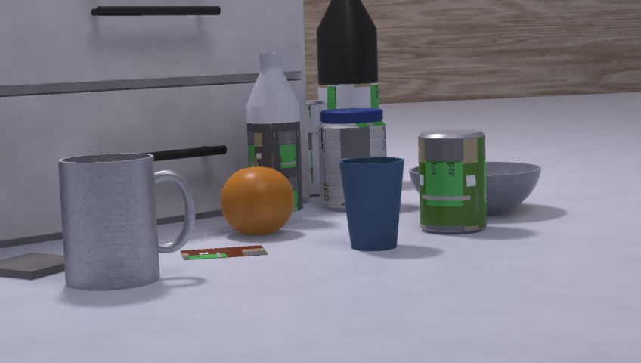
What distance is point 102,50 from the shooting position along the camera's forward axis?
1.274m

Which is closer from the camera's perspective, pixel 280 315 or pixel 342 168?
pixel 280 315

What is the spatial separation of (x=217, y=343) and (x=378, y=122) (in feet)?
2.160

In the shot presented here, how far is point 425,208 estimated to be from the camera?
122.4 cm

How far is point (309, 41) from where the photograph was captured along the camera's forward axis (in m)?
3.944

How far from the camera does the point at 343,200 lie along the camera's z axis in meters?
1.399

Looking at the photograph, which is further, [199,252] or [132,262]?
[199,252]

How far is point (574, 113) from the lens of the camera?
3168 mm

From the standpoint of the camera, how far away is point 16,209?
1.221 meters

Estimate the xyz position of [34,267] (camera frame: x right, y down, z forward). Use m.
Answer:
(-0.274, 0.082, 1.065)

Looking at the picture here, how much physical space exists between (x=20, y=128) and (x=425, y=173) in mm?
447

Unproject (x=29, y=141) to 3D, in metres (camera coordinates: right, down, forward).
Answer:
(-0.321, -0.045, 1.225)

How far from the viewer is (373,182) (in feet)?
3.657

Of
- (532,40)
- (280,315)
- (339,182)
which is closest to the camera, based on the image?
(280,315)

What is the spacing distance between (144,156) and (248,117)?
0.972ft

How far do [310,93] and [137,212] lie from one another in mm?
2997

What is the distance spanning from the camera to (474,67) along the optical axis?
4106 mm
